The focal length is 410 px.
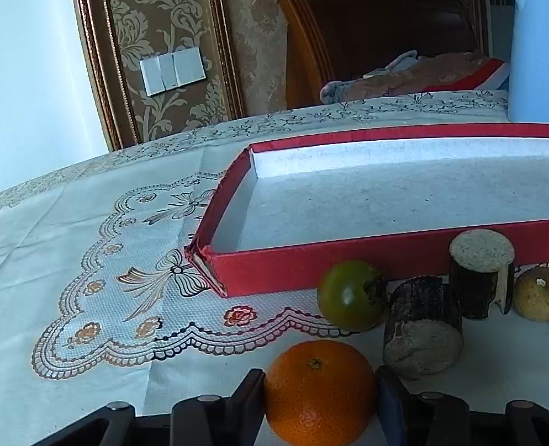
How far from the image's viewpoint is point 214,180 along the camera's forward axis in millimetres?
428

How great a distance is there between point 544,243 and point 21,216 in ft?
1.85

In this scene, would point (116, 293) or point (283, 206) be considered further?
point (283, 206)

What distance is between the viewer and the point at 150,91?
0.92m

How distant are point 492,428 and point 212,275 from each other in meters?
0.17

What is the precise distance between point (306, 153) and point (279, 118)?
0.875ft

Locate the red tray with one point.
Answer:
(440, 257)

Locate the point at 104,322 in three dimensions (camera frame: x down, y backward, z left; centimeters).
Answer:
(5.8, -23.7, 10.7)

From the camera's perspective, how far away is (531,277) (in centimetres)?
17.0

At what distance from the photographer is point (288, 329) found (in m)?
0.20

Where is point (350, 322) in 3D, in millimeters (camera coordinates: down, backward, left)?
(45, -183, -35)

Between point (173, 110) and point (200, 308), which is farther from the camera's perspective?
point (173, 110)

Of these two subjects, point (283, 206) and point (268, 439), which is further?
point (283, 206)

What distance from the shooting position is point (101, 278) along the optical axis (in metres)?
0.28

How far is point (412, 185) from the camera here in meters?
0.33

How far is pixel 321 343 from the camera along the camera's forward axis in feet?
0.46

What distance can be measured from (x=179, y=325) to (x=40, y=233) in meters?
0.28

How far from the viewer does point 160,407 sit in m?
0.17
